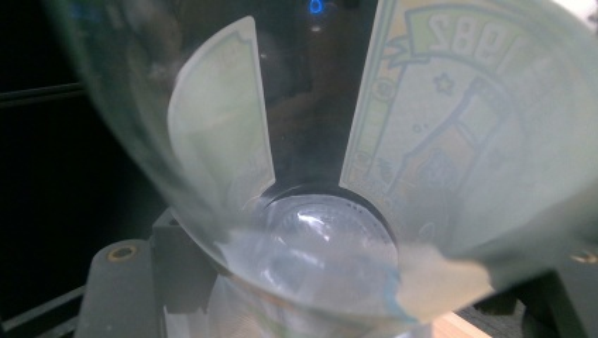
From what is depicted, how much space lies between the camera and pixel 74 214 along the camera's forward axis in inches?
40.04

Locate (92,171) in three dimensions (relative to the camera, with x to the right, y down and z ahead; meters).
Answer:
(-0.694, 0.009, 1.026)

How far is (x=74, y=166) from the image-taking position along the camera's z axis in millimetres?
991

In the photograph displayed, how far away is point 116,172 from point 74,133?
0.180 meters

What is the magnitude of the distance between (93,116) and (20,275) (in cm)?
54.7

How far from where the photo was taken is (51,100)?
0.922 m

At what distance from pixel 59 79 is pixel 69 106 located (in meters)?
0.082

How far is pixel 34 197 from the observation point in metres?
0.942

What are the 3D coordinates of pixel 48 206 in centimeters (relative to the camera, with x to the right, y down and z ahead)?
(-79.6, 12.1, 96.9)

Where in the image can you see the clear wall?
(303, 247)

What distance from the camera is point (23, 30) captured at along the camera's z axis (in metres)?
0.854

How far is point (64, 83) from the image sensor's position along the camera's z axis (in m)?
0.938

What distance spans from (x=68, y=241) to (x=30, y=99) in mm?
467

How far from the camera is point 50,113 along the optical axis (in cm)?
92.6

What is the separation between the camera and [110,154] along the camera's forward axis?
41.44 inches
